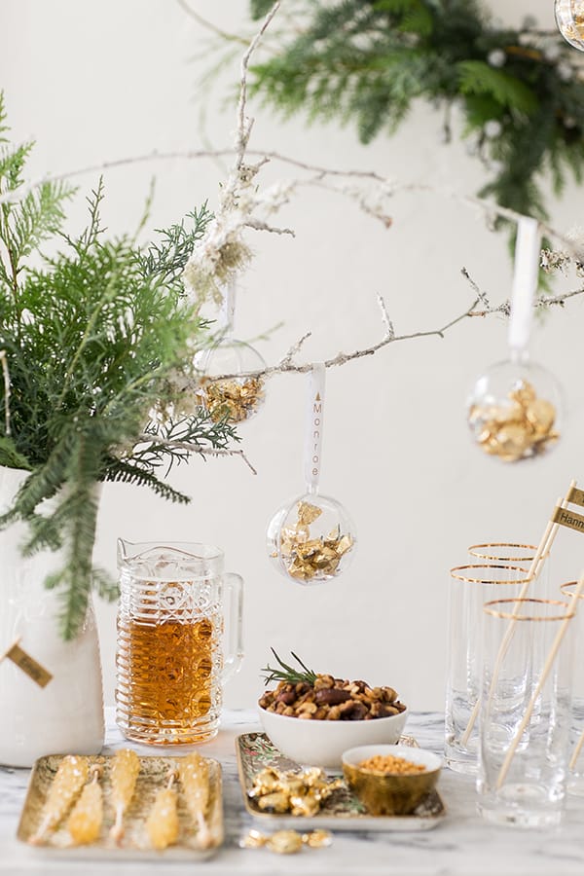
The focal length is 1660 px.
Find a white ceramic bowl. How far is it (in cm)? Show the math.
Pixel: (327, 736)
Opposite edges: (271, 738), (401, 732)
Apparent size = sqrt((401 - 271)**2 + (738 - 732)**2) = 130 px
Physical size ~ 10.1 cm
Distance = focal length * physical size / apparent size = 1660 * 10.1 / 130 = 129.0 cm
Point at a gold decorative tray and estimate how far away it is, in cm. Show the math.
Pixel: (335, 805)
Opposite edges: (239, 770), (436, 826)
Apparent size = sqrt((436 - 239)**2 + (826 - 770)**2) = 205 px
Physical size ~ 15.1 cm
Distance = focal length * physical size / apparent size = 1660 * 15.1 / 205 = 122.3 cm
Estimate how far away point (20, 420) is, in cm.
133.7
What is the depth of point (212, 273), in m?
1.329
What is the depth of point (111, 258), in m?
1.304
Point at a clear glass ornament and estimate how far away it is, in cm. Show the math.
Pixel: (517, 382)
Opposite edges: (511, 461), (530, 218)
Apparent size = sqrt((530 - 511)**2 + (461 - 218)**2) = 244 px
Physical size ~ 16.8 cm
Distance = focal length * physical size / apparent size = 1660 * 16.8 / 244 = 114.3 cm
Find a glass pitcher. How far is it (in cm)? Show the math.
Pixel: (174, 639)
Opposite edges: (168, 743), (180, 542)
Apparent size = sqrt((180 - 168)**2 + (743 - 542)**2) = 201 px
Physical size ~ 16.7 cm
Distance = focal length * physical size / apparent size = 1660 * 16.7 / 201 = 137.9 cm
